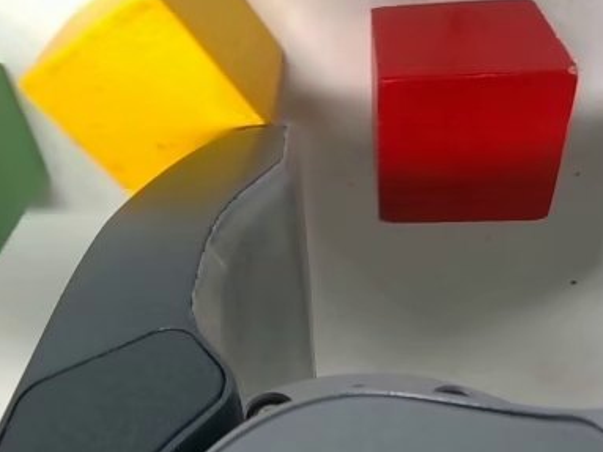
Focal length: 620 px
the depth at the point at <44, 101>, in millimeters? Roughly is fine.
That's 131 mm.

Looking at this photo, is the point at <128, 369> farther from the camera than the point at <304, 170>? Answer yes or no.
No

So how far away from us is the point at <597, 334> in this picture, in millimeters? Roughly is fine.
Close to 233 mm.

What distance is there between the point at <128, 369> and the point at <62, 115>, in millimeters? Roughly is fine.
About 80 mm apart.

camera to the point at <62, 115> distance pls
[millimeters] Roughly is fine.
Approximately 134 mm.

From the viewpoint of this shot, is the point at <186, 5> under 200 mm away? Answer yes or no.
Yes

